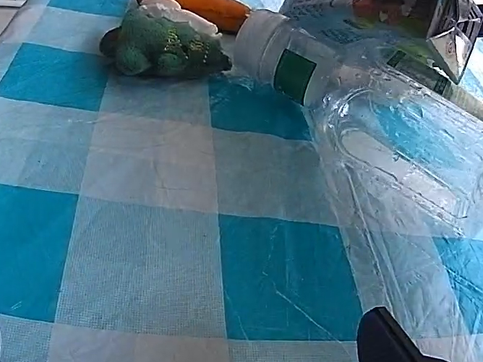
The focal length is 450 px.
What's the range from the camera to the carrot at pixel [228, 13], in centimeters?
Its depth is about 29.1 centimeters.

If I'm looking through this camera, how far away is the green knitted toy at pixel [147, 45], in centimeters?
It's 22.5 centimeters away.

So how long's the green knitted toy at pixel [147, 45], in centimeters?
Approximately 6.7 centimeters.

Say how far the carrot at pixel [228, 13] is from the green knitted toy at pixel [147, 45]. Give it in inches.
Roughly 3.8 inches.

